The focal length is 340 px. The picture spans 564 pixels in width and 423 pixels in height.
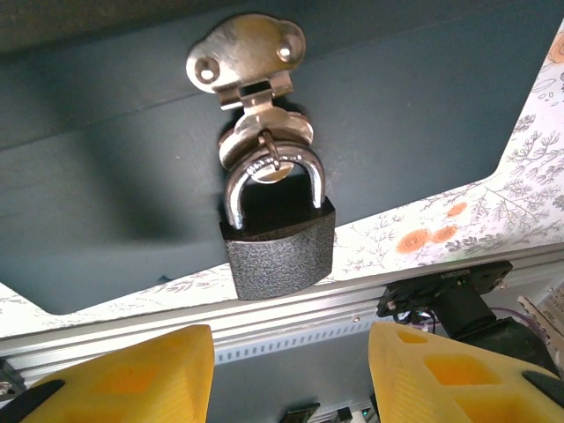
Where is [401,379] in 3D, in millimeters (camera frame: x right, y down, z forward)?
(24, 35, 70)

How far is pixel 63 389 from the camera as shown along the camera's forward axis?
61 millimetres

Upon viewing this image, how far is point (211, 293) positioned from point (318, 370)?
0.33m

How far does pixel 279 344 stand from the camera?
45.6cm

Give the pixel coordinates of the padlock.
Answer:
(278, 242)

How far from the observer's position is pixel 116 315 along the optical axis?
1.042 feet

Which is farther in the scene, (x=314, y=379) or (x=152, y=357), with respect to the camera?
(x=314, y=379)

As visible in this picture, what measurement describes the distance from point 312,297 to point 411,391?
0.33 metres

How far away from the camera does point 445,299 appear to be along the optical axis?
444 mm

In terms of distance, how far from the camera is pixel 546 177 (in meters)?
0.36

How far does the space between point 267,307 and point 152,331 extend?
0.394 ft

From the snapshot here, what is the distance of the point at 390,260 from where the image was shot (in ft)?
1.28

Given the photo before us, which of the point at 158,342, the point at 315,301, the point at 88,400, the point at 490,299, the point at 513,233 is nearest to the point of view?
the point at 88,400

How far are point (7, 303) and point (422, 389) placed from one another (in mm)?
323

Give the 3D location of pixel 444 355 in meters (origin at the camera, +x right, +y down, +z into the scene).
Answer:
(0.033, 0.030, 0.071)

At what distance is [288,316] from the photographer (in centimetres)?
40.7

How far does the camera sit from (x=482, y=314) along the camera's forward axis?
16.36 inches
